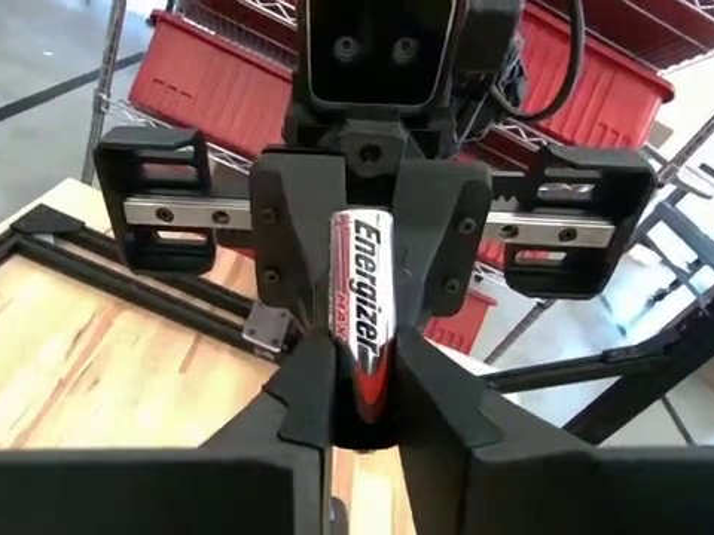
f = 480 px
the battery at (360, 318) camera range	9.6 centimetres
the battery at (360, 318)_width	1.3 centimetres
